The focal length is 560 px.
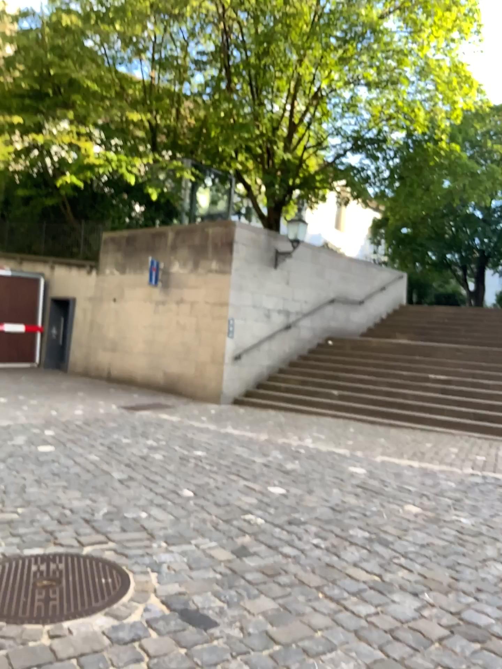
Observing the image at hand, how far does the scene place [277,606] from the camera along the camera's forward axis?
2.71m

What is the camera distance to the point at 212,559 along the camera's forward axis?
10.7ft

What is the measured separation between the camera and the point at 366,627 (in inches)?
101

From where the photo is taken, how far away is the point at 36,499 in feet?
13.7

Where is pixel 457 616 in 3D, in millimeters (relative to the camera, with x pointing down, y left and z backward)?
(1394, -999, -2707)

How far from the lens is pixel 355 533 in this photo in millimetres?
3826

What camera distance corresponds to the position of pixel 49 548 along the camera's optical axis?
10.7 feet

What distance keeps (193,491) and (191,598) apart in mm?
1946

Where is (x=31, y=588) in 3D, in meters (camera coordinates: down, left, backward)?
(1.24, 1.04, -2.67)

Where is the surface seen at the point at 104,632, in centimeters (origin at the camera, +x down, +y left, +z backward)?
(125, 60, -231)

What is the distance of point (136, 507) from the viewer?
415 centimetres

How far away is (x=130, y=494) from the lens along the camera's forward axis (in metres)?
4.47

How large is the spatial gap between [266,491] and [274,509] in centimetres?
47

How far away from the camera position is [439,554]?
353 cm
